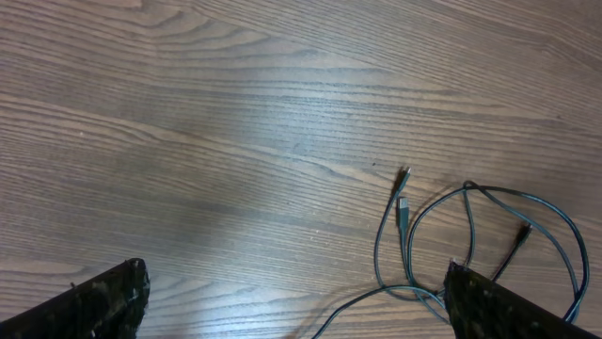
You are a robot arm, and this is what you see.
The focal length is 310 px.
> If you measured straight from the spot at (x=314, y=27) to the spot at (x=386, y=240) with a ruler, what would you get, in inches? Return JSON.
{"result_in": 10.6}
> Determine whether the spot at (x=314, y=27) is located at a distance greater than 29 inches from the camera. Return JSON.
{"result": false}
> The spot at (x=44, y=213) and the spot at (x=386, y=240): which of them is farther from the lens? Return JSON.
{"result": "spot at (x=386, y=240)"}
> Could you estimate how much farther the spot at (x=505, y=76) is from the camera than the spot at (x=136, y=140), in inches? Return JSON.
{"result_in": 2.9}
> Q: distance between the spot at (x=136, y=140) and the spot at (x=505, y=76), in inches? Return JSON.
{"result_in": 17.9}
